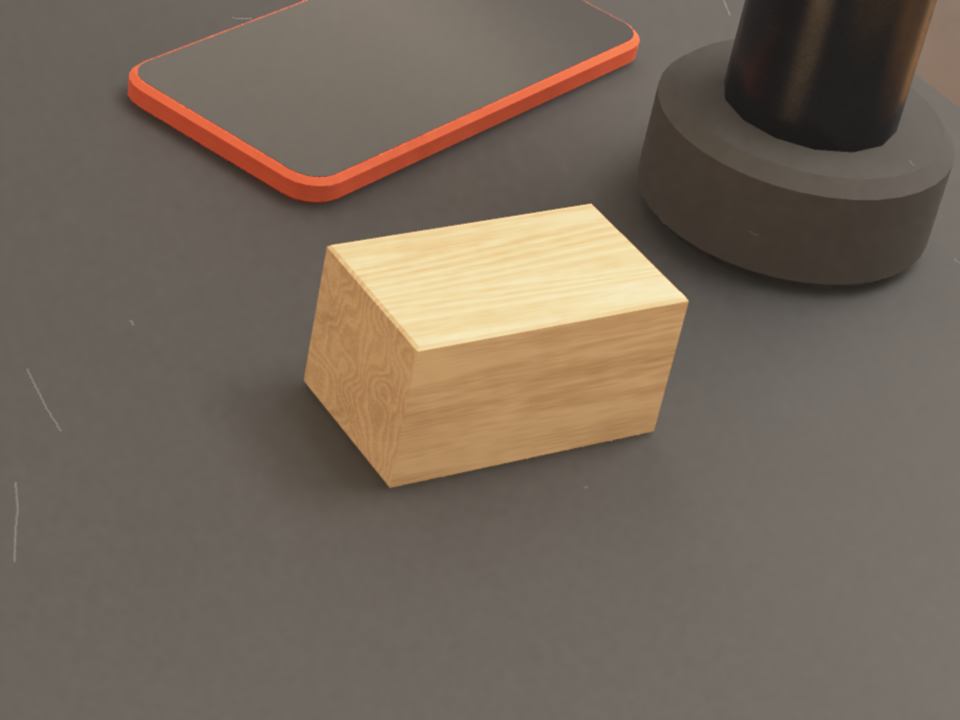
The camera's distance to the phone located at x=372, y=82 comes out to 75.1 cm.
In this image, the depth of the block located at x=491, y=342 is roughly 59.9 cm.
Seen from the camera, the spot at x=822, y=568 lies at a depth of 61.5 cm.
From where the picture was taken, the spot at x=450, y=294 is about 60.8 cm away.
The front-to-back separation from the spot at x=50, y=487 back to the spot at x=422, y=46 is 18.5 cm.
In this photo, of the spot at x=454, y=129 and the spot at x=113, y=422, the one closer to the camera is the spot at x=113, y=422.
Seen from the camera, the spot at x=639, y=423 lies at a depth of 64.3 cm.
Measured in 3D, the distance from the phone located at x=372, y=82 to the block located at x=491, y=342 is 17.2 cm.
